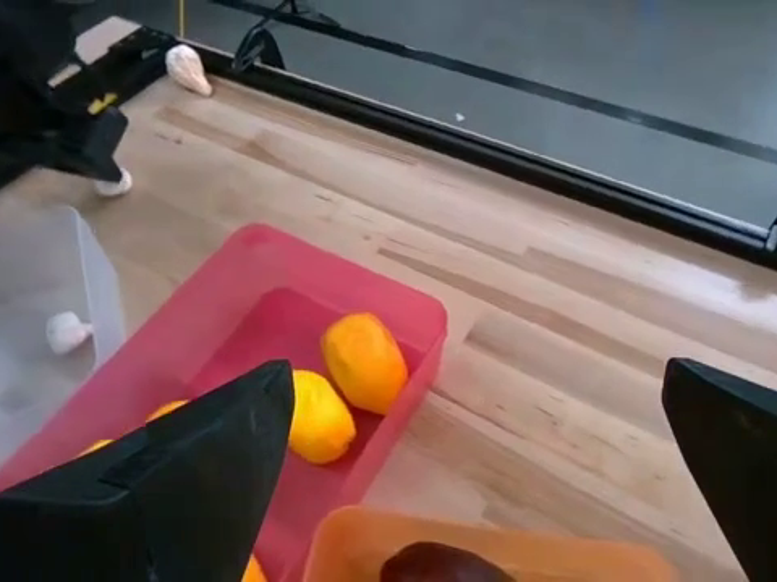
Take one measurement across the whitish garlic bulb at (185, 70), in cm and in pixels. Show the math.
True size: about 5.4 cm
Endpoints: (176, 46), (194, 91)
Size in the image = sqrt((194 - 176)^2 + (91 - 46)^2) = 48 px
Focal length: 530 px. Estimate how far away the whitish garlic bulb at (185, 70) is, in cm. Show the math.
Distance = focal length * true size / size in the image = 530 * 5.4 / 48 = 59.6 cm
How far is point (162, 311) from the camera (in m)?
0.363
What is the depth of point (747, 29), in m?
2.299
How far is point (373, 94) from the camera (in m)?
2.173
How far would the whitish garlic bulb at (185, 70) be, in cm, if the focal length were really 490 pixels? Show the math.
Distance = focal length * true size / size in the image = 490 * 5.4 / 48 = 55.1 cm
